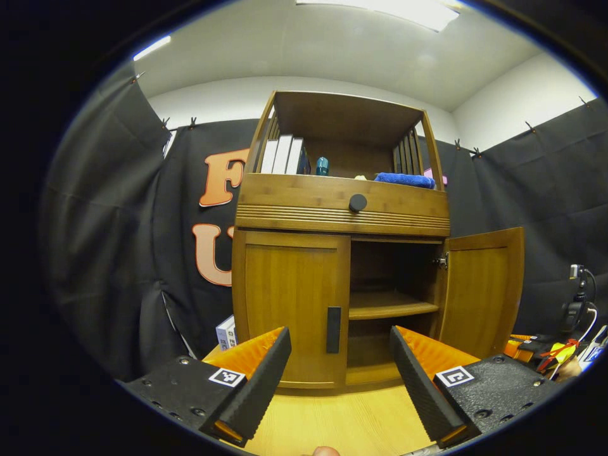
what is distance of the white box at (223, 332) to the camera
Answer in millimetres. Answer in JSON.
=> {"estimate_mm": 540}
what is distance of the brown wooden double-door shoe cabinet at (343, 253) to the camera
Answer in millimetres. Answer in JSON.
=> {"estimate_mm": 464}
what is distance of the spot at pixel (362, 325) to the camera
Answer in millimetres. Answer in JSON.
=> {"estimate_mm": 776}
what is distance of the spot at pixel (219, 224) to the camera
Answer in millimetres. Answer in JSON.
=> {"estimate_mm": 887}
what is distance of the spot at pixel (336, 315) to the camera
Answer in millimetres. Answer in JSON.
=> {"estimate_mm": 422}
